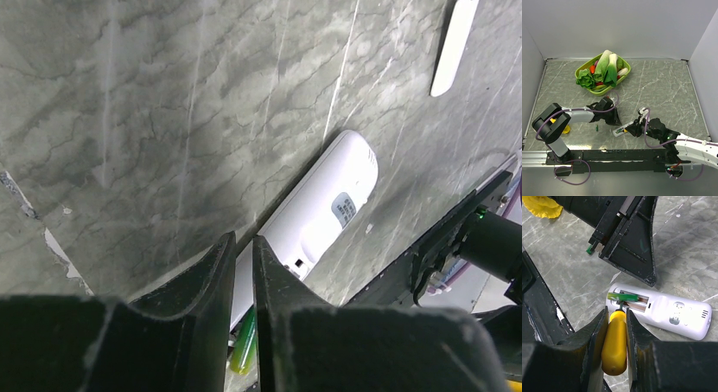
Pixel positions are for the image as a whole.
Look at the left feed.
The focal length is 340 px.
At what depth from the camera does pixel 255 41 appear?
0.403 feet

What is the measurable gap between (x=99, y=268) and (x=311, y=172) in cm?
10.5

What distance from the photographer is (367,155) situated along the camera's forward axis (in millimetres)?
173

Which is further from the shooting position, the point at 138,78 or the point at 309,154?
the point at 309,154

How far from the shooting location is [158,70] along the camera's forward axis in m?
0.106

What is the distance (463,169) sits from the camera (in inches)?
12.82

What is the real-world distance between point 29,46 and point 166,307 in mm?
72

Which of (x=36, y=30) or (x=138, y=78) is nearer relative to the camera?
(x=36, y=30)

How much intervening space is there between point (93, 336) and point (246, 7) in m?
0.114

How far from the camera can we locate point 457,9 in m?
0.185

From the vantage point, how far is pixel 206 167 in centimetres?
13.3

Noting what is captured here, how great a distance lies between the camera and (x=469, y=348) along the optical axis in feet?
0.103

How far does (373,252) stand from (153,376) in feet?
0.829

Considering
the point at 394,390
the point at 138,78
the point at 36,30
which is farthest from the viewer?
the point at 138,78

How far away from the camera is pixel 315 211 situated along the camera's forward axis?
16.4cm

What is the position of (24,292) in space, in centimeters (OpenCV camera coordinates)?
(-7.8, 3.2, 10.9)

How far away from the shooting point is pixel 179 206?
0.438ft

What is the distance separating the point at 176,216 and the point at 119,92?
5.2 centimetres

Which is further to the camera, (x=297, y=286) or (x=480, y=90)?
(x=480, y=90)

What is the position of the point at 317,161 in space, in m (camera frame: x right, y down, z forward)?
(0.029, -0.018, 0.173)

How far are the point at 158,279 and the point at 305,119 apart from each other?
0.097m

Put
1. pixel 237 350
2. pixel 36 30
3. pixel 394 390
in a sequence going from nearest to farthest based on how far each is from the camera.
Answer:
1. pixel 394 390
2. pixel 36 30
3. pixel 237 350

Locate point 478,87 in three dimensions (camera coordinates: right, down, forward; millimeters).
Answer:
(170, -85, 265)
